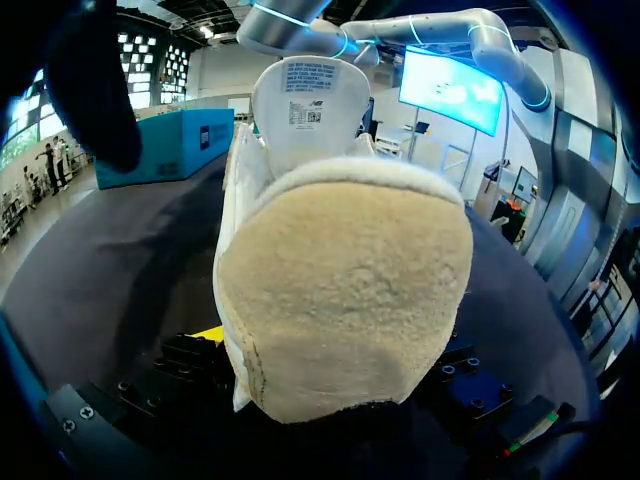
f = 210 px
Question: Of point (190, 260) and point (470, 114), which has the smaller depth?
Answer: point (190, 260)

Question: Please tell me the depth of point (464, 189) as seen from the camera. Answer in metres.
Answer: 2.781 m

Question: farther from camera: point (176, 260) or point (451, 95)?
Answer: point (451, 95)

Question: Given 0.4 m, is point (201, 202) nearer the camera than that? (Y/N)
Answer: Y

